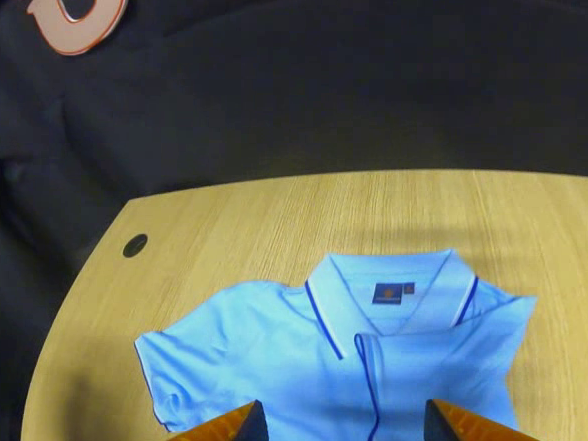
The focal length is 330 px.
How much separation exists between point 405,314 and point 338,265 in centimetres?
9.7

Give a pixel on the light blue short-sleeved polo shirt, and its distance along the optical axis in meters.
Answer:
[346, 403], 0.219 meters

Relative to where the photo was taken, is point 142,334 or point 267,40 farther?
point 142,334

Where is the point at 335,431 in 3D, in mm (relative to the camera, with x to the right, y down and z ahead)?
(27, 186, 199)

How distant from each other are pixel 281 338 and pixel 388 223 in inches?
7.92

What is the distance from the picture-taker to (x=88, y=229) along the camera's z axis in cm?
67.4

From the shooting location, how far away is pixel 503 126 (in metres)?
0.32

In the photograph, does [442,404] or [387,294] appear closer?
[442,404]

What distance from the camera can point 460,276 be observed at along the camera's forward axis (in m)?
0.28

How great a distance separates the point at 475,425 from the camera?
0.09 metres

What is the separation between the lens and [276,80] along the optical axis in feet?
1.17

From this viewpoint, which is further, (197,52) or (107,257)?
(107,257)

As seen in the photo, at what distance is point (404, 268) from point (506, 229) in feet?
0.47

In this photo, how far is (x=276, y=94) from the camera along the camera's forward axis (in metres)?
0.38

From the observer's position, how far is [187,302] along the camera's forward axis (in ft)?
1.21

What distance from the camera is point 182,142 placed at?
0.49 meters

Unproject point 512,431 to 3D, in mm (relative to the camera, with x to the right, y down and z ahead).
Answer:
(83, 89, 76)

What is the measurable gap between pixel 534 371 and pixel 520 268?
0.13 meters
